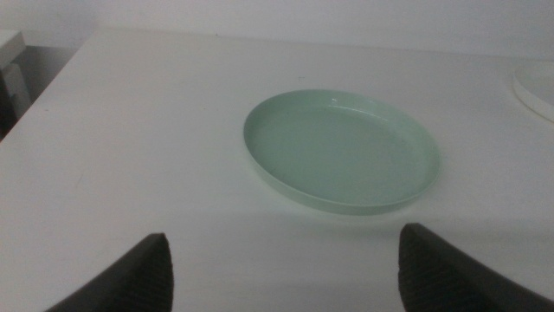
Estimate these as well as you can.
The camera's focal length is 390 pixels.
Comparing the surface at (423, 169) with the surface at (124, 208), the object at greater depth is the surface at (423, 169).
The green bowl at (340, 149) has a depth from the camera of 38.2 cm.
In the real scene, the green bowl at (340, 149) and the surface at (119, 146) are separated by 20.9 cm, point to point.
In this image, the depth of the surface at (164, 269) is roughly 10.9 cm.
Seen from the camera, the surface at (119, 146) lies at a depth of 36.3 cm.
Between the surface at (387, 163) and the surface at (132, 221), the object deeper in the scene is the surface at (387, 163).
